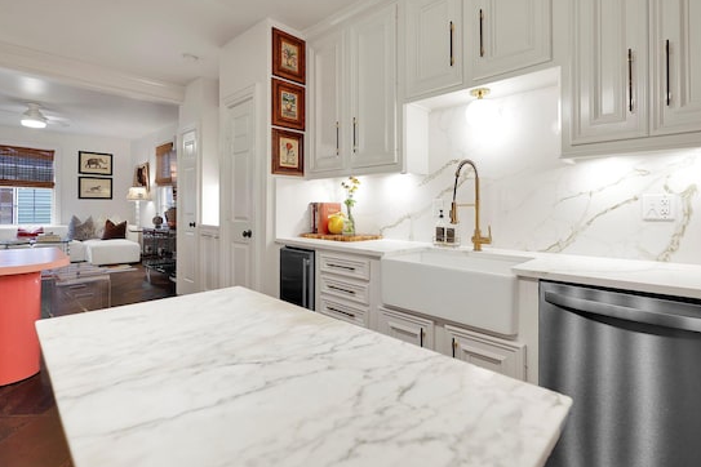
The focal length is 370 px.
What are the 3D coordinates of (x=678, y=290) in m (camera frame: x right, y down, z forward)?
(1.07, 0.19, 1.17)

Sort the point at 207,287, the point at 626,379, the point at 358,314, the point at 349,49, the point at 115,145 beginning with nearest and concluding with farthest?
1. the point at 626,379
2. the point at 358,314
3. the point at 349,49
4. the point at 207,287
5. the point at 115,145

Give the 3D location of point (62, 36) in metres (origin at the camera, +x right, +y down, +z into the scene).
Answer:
(-2.54, -1.75, 3.36)

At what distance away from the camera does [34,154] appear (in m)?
7.51

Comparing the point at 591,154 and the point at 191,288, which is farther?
the point at 191,288

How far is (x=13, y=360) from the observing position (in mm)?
2553

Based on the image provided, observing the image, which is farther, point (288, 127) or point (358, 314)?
point (288, 127)

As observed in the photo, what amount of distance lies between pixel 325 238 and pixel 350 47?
1431 millimetres

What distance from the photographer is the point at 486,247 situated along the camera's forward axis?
2.29m

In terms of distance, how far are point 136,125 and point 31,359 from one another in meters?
5.61

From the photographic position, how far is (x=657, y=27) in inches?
55.3

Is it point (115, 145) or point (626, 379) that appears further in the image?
point (115, 145)

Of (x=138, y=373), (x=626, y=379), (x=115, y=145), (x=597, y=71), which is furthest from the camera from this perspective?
(x=115, y=145)

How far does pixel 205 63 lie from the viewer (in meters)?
3.93

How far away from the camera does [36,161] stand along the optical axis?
24.8 ft

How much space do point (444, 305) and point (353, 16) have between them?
85.9 inches

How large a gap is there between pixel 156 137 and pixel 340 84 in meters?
6.05

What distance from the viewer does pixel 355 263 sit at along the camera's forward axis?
2.30 m

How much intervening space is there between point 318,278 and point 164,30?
8.31 ft

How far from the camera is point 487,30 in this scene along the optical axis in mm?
1911

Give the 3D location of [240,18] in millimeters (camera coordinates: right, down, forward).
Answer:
(-869, -1720, 2944)

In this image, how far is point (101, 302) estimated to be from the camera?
4502 millimetres

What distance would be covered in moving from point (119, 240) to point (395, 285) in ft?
22.4
